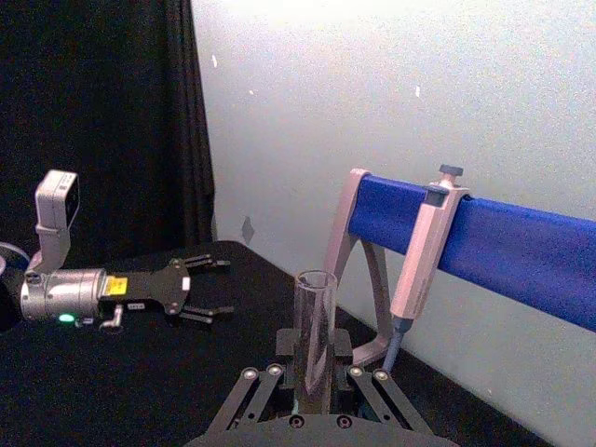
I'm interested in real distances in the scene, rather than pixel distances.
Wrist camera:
How distant is the spot at (573, 404) from the spot at (33, 245)?

107.1 cm

Can you tell how far the spot at (122, 185) is from the camera?

Close to 96.8 cm.

Roughly how much farther back than the spot at (478, 20) is the spot at (205, 63)?

Around 56.6 cm, I think.

For this image, determine the depth of the spot at (33, 245).

It's 89.3 cm away.

